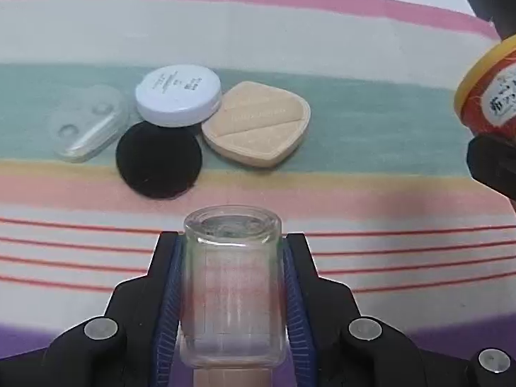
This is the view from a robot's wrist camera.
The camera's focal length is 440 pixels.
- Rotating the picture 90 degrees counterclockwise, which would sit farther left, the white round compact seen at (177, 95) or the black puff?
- The white round compact.
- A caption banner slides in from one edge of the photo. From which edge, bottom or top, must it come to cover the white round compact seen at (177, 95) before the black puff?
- Top.
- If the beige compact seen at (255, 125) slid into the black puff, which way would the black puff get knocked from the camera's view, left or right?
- Left.
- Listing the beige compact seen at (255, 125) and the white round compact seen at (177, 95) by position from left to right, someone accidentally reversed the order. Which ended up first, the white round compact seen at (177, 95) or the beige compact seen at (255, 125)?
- The beige compact.
